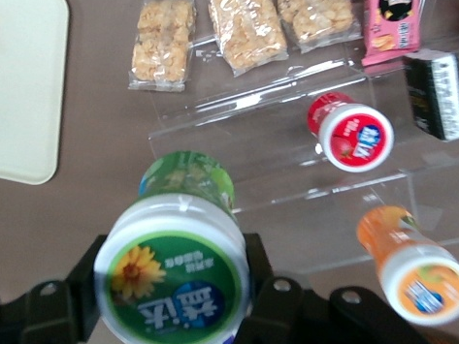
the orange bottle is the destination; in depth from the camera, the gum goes farther
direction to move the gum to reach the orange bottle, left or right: right
